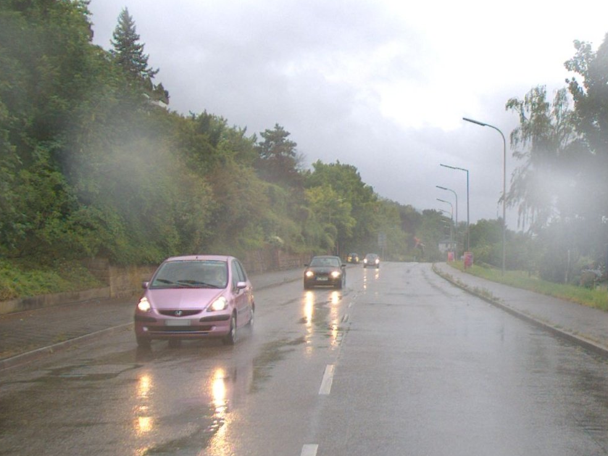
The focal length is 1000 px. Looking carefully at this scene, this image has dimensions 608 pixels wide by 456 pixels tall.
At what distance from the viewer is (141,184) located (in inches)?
1297

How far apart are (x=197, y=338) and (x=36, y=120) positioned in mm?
13956

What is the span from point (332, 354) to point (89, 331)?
595 cm

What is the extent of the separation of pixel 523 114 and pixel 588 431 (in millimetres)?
67602

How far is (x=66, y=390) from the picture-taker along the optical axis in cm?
1198

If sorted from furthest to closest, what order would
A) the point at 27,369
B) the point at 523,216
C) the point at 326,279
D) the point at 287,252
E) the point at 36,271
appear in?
the point at 287,252
the point at 523,216
the point at 326,279
the point at 36,271
the point at 27,369

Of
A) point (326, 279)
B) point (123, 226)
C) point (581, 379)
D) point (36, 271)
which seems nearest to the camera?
point (581, 379)

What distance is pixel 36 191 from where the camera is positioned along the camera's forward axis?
91.0 feet

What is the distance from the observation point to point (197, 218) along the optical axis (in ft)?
132

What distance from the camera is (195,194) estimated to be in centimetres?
4164

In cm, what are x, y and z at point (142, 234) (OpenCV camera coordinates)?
(-529, 20, 3369)

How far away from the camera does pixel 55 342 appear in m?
17.0

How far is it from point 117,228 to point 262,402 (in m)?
19.0

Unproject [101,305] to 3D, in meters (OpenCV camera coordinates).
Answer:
(-5.69, 2.09, 28.89)

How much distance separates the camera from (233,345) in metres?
17.4

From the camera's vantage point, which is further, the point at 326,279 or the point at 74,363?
the point at 326,279

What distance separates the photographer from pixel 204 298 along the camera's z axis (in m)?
17.8

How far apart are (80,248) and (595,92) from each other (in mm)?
24295

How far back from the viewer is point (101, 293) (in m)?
30.2

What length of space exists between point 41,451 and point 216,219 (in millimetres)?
37052

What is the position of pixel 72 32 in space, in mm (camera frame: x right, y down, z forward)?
(-6890, -5577, 30894)
